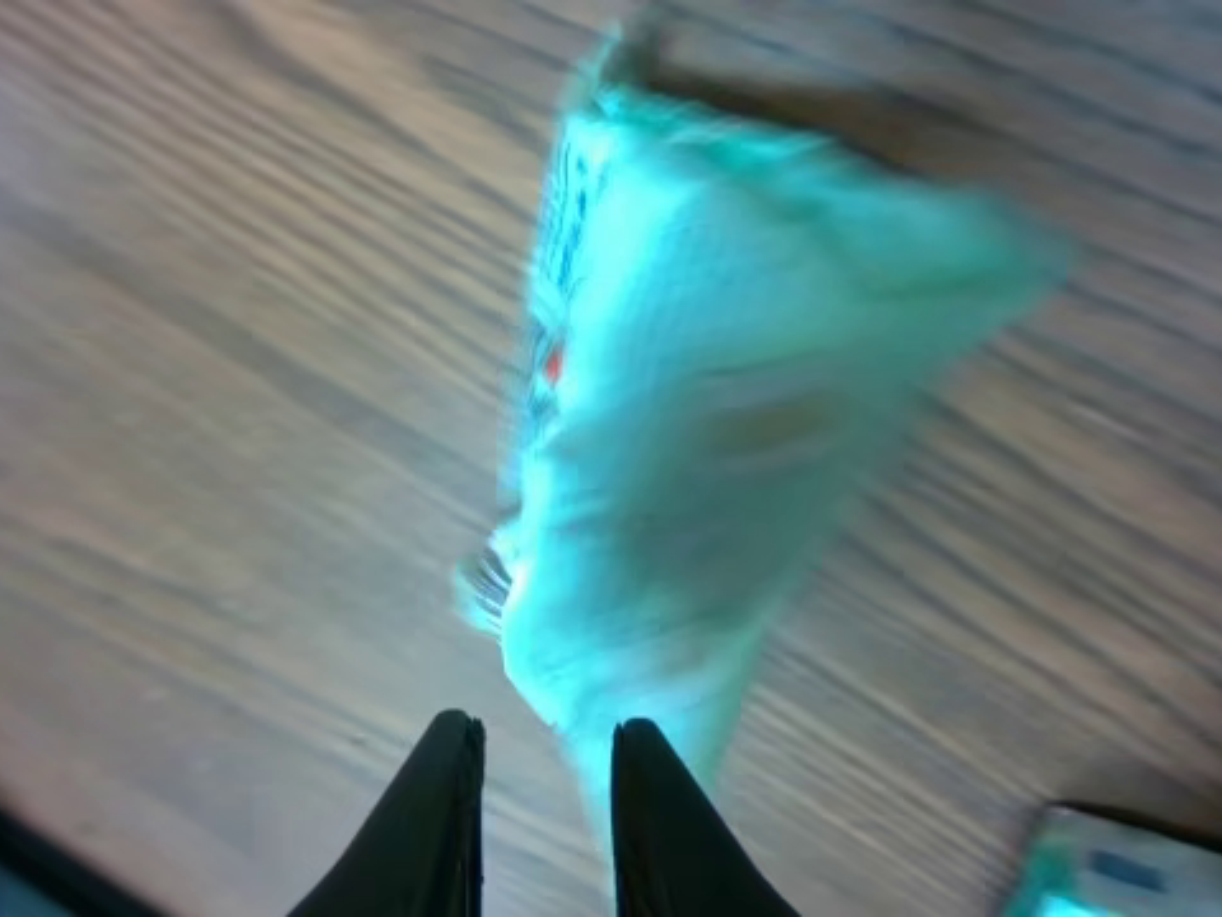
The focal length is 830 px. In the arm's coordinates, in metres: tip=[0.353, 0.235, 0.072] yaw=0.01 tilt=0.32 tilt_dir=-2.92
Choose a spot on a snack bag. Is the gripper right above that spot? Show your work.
Snack bag: at (772, 281)
Where the gripper would land: (691, 469)
Offset right in the image ≈ 0.010 m
Offset up in the image ≈ 0.037 m
Image right, in the arm's axes = (cos(yaw), sin(yaw)) = (cos(0.01), sin(0.01)) = (1.000, 0.010)
Image up, in the arm's axes = (-sin(yaw), cos(yaw)) = (-0.010, 1.000)
Move = offset right · image right + offset up · image up = 0.010 · (1.000, 0.010) + 0.037 · (-0.010, 1.000) = (0.010, 0.037) m
Target = tip + move = (0.353, 0.235) + (0.010, 0.037) = (0.363, 0.272) m
Length of the move = √(0.010² + 0.037²) = 0.038 m
Lined up (within 0.02 m)? 0.038 ≥ 0.02, so no
